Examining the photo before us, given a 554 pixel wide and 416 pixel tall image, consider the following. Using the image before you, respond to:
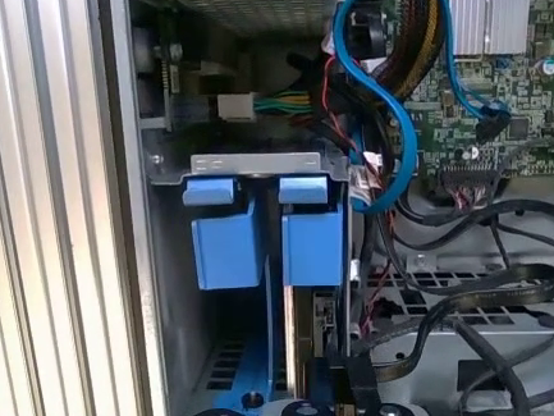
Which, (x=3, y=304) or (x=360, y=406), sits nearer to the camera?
(x=360, y=406)

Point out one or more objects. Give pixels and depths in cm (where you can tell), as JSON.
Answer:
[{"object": "blue wire", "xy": [403, 124]}, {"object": "grey metal bracket", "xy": [250, 167], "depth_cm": 17.2}, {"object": "disk", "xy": [301, 343], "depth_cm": 19.0}, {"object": "perforated metal plate", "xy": [550, 316], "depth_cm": 24.6}, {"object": "dark connector", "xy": [335, 371], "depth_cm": 15.1}]

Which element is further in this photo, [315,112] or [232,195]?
[315,112]

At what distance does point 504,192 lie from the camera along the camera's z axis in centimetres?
31.0

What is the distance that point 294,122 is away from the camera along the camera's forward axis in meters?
0.253

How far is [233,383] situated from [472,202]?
0.172 m

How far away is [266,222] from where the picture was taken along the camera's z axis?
195 millimetres

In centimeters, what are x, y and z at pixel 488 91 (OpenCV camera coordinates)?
(12.2, -6.7, 28.7)

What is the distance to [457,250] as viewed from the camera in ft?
1.060

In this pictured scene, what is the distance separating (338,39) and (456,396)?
7.02 inches

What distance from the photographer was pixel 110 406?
15.01 inches

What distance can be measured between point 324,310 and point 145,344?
6.5 cm

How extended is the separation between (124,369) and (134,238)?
240 mm

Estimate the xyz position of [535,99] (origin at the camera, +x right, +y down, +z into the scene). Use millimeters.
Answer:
(149, -63, 287)

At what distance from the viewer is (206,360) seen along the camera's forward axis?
0.258m

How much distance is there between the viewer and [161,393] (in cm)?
18.4

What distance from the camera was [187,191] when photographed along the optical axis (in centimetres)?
17.0

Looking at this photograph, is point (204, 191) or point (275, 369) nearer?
point (204, 191)
